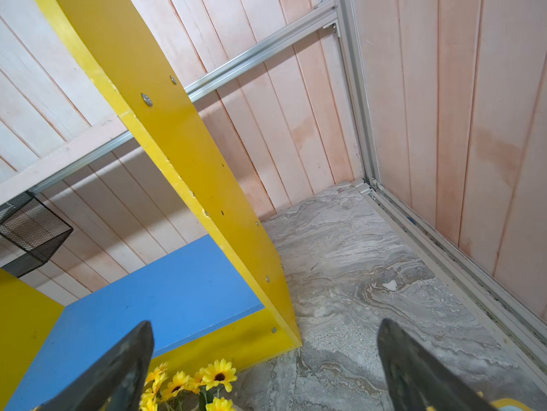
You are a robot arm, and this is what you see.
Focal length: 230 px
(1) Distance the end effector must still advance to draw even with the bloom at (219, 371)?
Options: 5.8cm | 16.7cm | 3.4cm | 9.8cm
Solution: 9.8cm
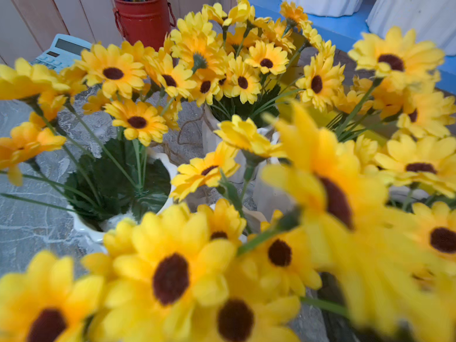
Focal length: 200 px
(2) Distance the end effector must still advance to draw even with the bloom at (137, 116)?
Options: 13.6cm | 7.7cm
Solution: 7.7cm
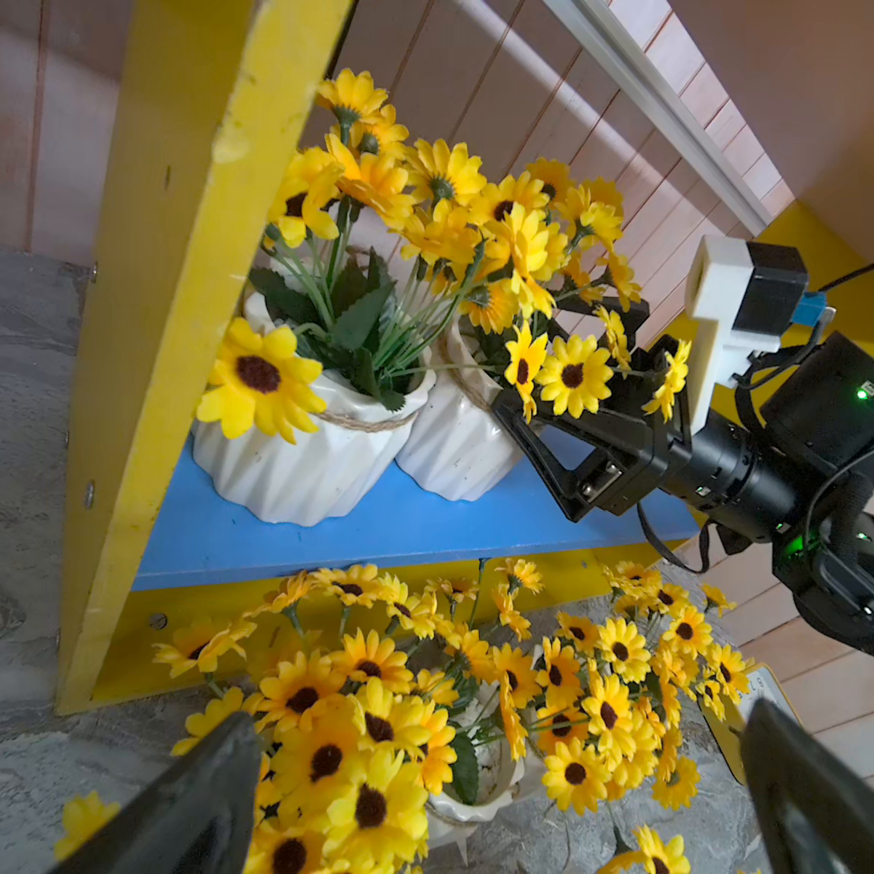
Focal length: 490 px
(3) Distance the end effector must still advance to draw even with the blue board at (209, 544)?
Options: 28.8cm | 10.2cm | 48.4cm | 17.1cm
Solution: 10.2cm
